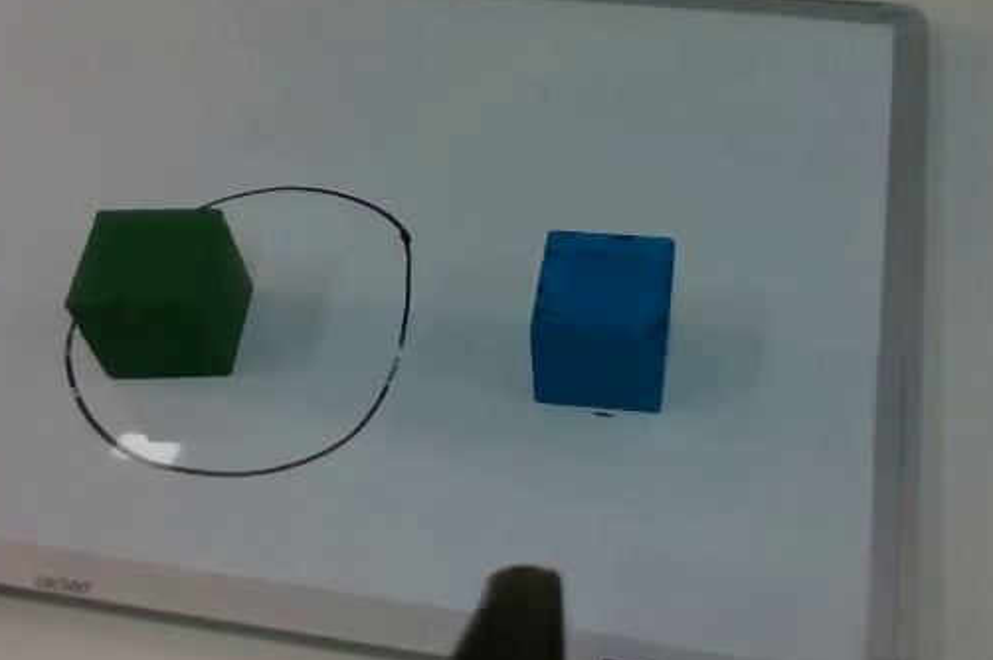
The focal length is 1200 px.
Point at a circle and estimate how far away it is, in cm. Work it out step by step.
Position in the image: (309, 382)
Opposite edges: (125, 459), (395, 218)
Size in the image = √((395 − 125)² + (459 − 218)²) = 362 px
Real size ≈ 15.5 cm
Distance from the camera = focal length × real size / size in the image = 1200 × 15.5 / 362 = 51.4 cm
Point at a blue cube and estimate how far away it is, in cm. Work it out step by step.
Position in the image: (604, 291)
Opposite edges: (593, 408), (607, 234)
Size in the image = √((607 − 593)² + (408 − 234)²) = 175 px
Real size ≈ 6.8 cm
Distance from the camera = focal length × real size / size in the image = 1200 × 6.8 / 175 = 46.6 cm
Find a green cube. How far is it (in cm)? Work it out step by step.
Position in the image: (161, 291)
Opposite edges: (70, 294), (250, 294)
Size in the image = 250 − 70 = 180 px
Real size ≈ 7.2 cm
Distance from the camera = focal length × real size / size in the image = 1200 × 7.2 / 180 = 48.0 cm
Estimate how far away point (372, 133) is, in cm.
58.5
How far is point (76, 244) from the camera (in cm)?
54.4
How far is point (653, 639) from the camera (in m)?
0.406
